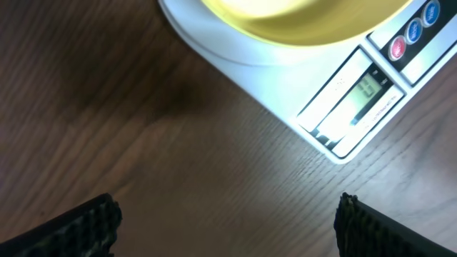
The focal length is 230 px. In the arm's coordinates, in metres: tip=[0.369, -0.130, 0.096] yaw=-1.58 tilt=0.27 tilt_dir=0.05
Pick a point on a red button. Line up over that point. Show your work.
Red button: at (397, 48)
Where the gripper would land: (231, 146)
Gap right in the image ≈ 0.116 m
Gap up in the image ≈ 0.077 m
Image right, in the arm's axes = (cos(yaw), sin(yaw)) = (cos(-1.58), sin(-1.58)) = (-0.009, -1.000)
Image up, in the arm's axes = (-sin(yaw), cos(yaw)) = (1.000, -0.009)
Move = gap right × image right + gap up × image up = 0.116 × (-0.009, -1.000) + 0.077 × (1.000, -0.009) = (0.076, -0.117) m
Target = tip + move = (0.369, -0.130) + (0.076, -0.117) = (0.445, -0.247) m
Length of the move = √(0.076² + (-0.117)²) = 0.140 m
Lined up already (within 0.02 m)? 0.140 ≥ 0.02, so no
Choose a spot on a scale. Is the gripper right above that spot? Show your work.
Scale: at (335, 88)
Where the gripper would land: (231, 146)
Gap right in the image ≈ 0.075 m
Gap up in the image ≈ 0.050 m
Image right, in the arm's axes = (cos(yaw), sin(yaw)) = (cos(-1.58), sin(-1.58)) = (-0.009, -1.000)
Image up, in the arm's axes = (-sin(yaw), cos(yaw)) = (1.000, -0.009)
Move = gap right × image right + gap up × image up = 0.075 × (-0.009, -1.000) + 0.050 × (1.000, -0.009) = (0.049, -0.075) m
Target = tip + move = (0.369, -0.130) + (0.049, -0.075) = (0.418, -0.205) m
Length of the move = √(0.049² + (-0.075)²) = 0.090 m
Lined up (within 0.02 m)? 0.090 ≥ 0.02, so no
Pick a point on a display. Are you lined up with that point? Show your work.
Display: at (343, 118)
Where the gripper would land: (231, 146)
Gap right in the image ≈ 0.084 m
Gap up in the image ≈ 0.028 m
Image right, in the arm's axes = (cos(yaw), sin(yaw)) = (cos(-1.58), sin(-1.58)) = (-0.009, -1.000)
Image up, in the arm's axes = (-sin(yaw), cos(yaw)) = (1.000, -0.009)
Move = gap right × image right + gap up × image up = 0.084 × (-0.009, -1.000) + 0.028 × (1.000, -0.009) = (0.027, -0.084) m
Target = tip + move = (0.369, -0.130) + (0.027, -0.084) = (0.396, -0.214) m
Length of the move = √(0.027² + (-0.084)²) = 0.088 m
Lined up (within 0.02 m)? 0.088 ≥ 0.02, so no
